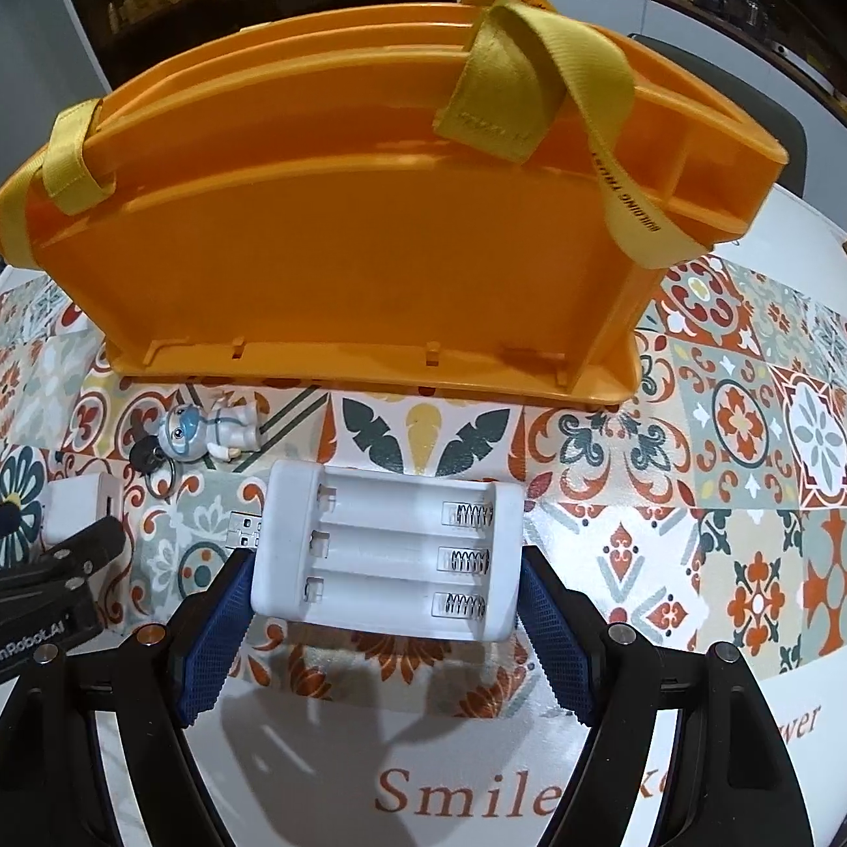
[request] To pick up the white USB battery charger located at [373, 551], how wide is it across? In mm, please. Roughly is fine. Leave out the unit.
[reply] 46
